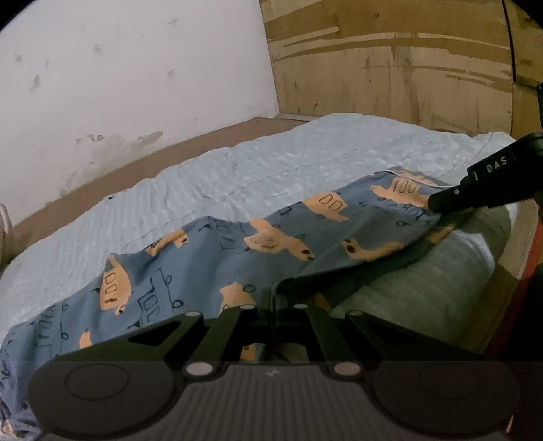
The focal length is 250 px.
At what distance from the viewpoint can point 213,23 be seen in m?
1.042

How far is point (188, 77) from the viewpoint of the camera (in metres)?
1.151

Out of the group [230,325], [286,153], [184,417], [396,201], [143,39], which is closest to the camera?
[184,417]

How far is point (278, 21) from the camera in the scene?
3.426ft

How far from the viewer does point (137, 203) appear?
46.7 centimetres

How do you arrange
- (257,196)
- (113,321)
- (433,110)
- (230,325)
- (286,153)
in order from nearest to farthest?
(230,325), (113,321), (257,196), (286,153), (433,110)

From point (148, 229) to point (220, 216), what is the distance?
12.5cm

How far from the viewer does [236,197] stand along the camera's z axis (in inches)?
15.48

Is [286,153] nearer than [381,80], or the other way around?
[286,153]

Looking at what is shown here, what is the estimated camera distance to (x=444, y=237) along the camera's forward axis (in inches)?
7.91

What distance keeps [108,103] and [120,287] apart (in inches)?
50.76

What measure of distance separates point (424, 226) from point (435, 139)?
404 millimetres

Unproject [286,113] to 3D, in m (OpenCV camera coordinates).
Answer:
(0.074, -0.748, 1.439)

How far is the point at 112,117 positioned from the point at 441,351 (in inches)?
59.10

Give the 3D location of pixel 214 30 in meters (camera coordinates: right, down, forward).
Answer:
(-0.342, -1.181, 1.069)

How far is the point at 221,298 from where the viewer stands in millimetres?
202

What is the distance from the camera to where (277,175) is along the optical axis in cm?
43.6

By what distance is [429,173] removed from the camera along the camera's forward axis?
1.154 feet

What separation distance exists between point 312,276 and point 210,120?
4.592 ft

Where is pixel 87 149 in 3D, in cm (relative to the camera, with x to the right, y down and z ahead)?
(-102.2, -46.7, 103.9)

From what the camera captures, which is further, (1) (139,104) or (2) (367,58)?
(1) (139,104)

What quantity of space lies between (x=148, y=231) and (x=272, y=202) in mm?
202

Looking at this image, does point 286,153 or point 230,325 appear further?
point 286,153
